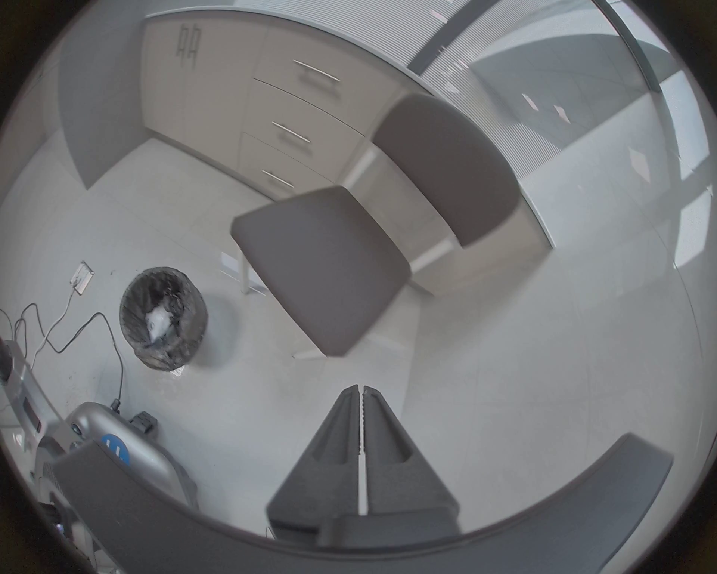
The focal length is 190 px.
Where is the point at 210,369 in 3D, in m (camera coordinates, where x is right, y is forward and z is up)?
(-0.531, 0.556, -0.295)

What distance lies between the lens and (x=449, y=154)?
0.359 meters

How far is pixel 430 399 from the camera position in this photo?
0.772 m

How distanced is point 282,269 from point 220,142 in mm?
793

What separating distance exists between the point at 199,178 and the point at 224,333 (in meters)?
0.800

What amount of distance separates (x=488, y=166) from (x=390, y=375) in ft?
3.060

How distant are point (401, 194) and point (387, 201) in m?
0.064

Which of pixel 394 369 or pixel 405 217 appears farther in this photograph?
pixel 394 369

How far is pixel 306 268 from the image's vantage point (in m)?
0.391

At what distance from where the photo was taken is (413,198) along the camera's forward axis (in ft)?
2.172

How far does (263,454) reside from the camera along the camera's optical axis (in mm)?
530

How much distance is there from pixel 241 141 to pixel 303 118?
1.059 ft

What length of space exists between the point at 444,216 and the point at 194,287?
27.37 inches

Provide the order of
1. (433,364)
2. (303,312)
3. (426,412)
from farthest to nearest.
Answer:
(433,364)
(426,412)
(303,312)

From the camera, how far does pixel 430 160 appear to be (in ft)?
1.280

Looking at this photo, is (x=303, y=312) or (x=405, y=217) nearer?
(x=303, y=312)

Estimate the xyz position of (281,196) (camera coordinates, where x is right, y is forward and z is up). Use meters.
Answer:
(-0.360, 0.814, 0.418)

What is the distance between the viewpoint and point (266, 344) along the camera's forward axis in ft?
2.272

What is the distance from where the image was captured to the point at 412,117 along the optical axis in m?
0.351

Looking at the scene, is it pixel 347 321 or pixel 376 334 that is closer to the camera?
pixel 347 321

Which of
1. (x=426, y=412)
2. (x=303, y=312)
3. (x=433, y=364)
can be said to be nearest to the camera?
(x=303, y=312)

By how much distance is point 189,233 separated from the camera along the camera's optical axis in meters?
0.653

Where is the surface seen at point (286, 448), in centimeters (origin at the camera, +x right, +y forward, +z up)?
(-27.6, 58.0, -62.3)
